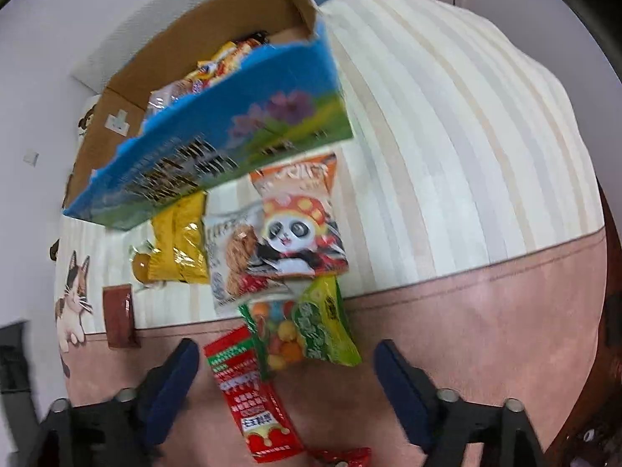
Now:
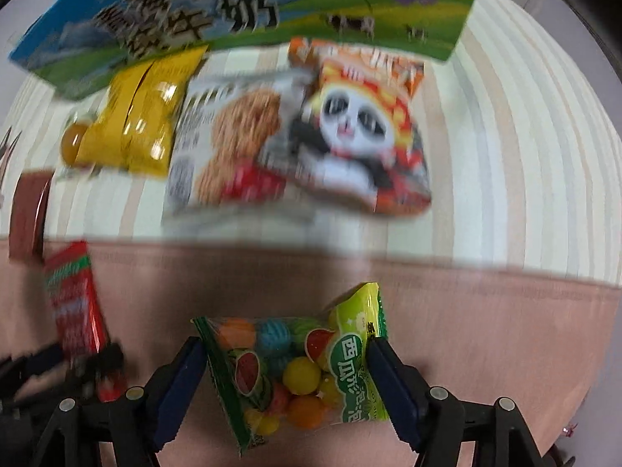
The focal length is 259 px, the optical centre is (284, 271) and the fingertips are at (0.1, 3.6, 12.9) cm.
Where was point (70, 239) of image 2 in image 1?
[158, 329]
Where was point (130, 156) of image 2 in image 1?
[185, 275]
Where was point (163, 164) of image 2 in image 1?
[206, 277]
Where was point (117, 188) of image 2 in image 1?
[181, 294]
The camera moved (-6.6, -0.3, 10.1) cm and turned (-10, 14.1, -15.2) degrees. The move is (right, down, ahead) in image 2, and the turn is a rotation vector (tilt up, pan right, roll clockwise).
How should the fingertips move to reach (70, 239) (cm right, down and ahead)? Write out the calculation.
In image 1: (158, 329)
Lens distortion: too large to triangulate
Depth ≈ 16.0 cm
Right of the camera ≈ -17.8 cm
Down from the camera ≈ -2.6 cm
From the fingertips = (right, down, depth) - fingertips = (-17.8, -2.6, 16.0) - (0.1, 3.6, 12.9) = (-17.9, -6.2, 3.1) cm
Is that point where the fingertips would close? no
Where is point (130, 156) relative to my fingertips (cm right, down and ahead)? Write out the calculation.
In image 1: (185, 275)
Lens distortion: too large to triangulate
Depth ≈ 13.5 cm
Right of the camera ≈ -10.1 cm
Down from the camera ≈ -7.5 cm
From the fingertips = (right, down, depth) - fingertips = (-10.1, -7.5, 13.5) - (0.1, 3.6, 12.9) = (-10.2, -11.1, 0.6) cm
Is that point where the fingertips would close? no
